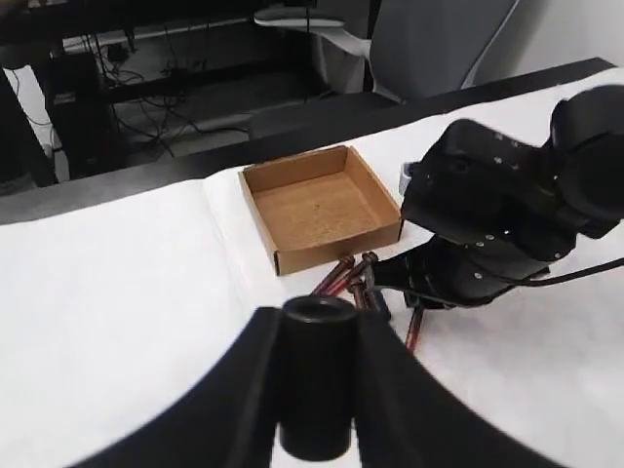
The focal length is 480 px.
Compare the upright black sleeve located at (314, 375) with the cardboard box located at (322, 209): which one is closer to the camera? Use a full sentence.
For the upright black sleeve located at (314, 375) versus the cardboard box located at (322, 209), closer to the camera is the upright black sleeve.

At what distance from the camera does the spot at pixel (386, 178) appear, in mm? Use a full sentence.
In camera coordinates, the spot at pixel (386, 178) has a depth of 643 millimetres.

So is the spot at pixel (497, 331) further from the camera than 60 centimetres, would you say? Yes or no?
no

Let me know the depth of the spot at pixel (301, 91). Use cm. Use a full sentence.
In camera coordinates, the spot at pixel (301, 91) has a depth of 225.4 centimetres.

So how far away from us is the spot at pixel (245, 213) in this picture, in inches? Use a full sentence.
The spot at pixel (245, 213) lies at roughly 23.4 inches from the camera.

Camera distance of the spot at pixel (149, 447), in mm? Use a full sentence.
Relative to the camera, the spot at pixel (149, 447) sits at a depth of 62 millimetres.

